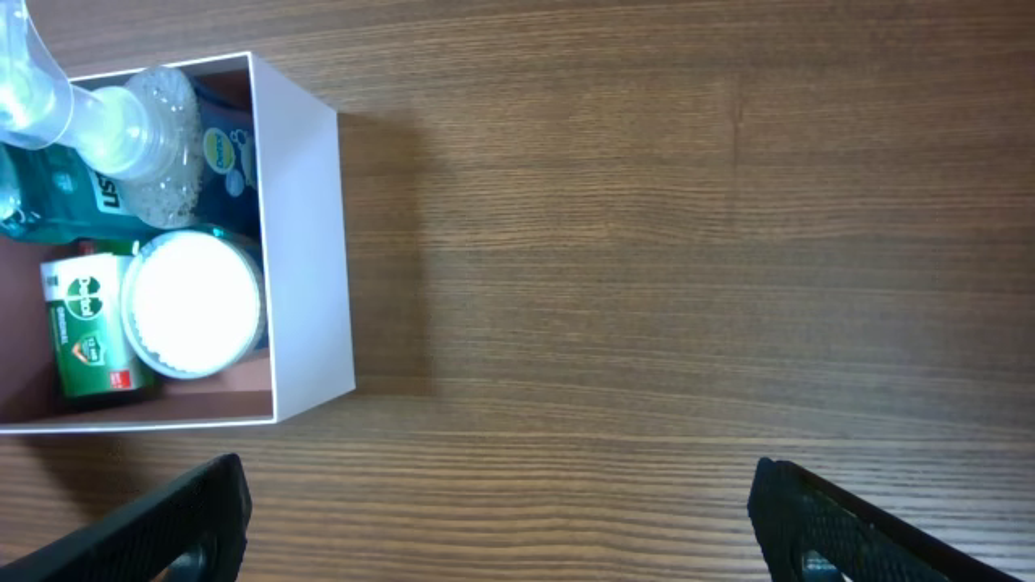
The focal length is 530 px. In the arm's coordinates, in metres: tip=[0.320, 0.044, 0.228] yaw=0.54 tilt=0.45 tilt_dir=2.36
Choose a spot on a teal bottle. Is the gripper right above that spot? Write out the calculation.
Teal bottle: pixel (62, 207)
Spot straight below the gripper: (558, 345)
Error right in the picture ≈ -0.239 m
Error up in the picture ≈ 0.074 m
Picture right, in the arm's axes = (cos(yaw), sin(yaw)) = (cos(0.54), sin(0.54)) = (0.858, 0.514)
Picture up, in the arm's axes = (-sin(yaw), cos(yaw)) = (-0.514, 0.858)
Move = error right × picture right + error up × picture up = -0.239 × (0.858, 0.514) + 0.074 × (-0.514, 0.858) = (-0.243, -0.059) m
Goal = tip + move = (0.320, 0.044) + (-0.243, -0.059) = (0.077, -0.015) m
Length of the move = √((-0.243)² + (-0.059)²) = 0.250 m
Lined up (within 0.02 m)? 0.250 ≥ 0.02, so no
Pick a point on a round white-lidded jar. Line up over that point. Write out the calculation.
Round white-lidded jar: pixel (191, 283)
Spot straight below the gripper: (558, 345)
Error right in the picture ≈ -0.195 m
Error up in the picture ≈ 0.038 m
Picture right, in the arm's axes = (cos(yaw), sin(yaw)) = (cos(0.54), sin(0.54)) = (0.858, 0.514)
Picture up, in the arm's axes = (-sin(yaw), cos(yaw)) = (-0.514, 0.858)
Move = error right × picture right + error up × picture up = -0.195 × (0.858, 0.514) + 0.038 × (-0.514, 0.858) = (-0.187, -0.068) m
Goal = tip + move = (0.320, 0.044) + (-0.187, -0.068) = (0.133, -0.024) m
Length of the move = √((-0.187)² + (-0.068)²) = 0.199 m
Lined up already (within 0.02 m)? 0.199 ≥ 0.02, so no
